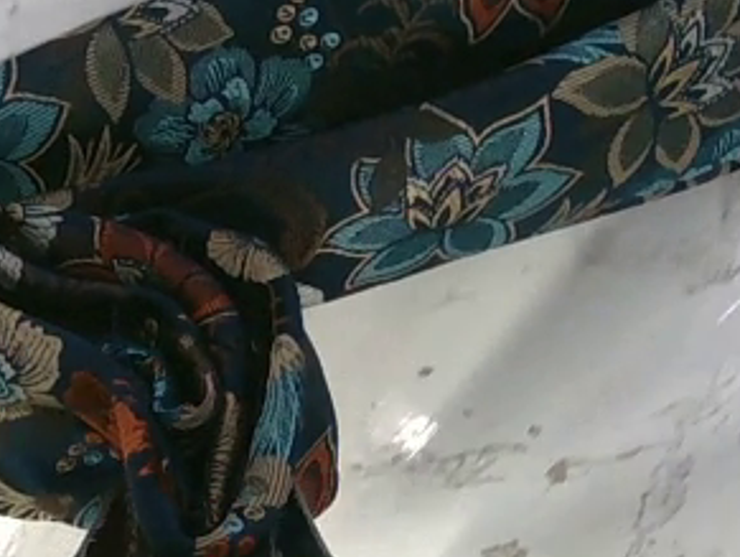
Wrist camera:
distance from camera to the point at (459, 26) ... 16 cm.
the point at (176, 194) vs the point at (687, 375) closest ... The point at (176, 194).
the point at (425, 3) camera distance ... 16 cm.
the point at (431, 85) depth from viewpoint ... 16 cm.
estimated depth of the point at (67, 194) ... 15 cm.
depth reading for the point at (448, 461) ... 21 cm.
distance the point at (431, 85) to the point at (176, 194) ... 4 cm.
